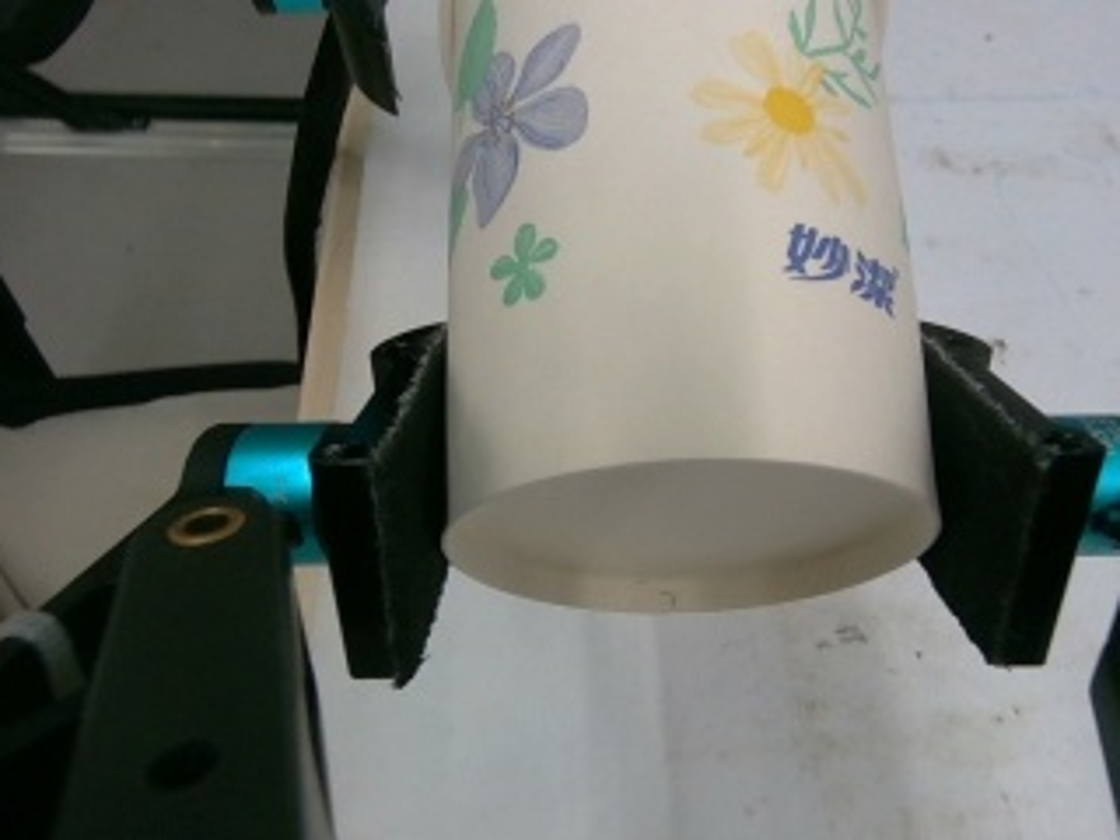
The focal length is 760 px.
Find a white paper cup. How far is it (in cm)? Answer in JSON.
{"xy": [691, 453], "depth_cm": 7.1}
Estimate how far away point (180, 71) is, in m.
1.46
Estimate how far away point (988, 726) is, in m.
0.22
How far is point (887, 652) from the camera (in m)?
0.23
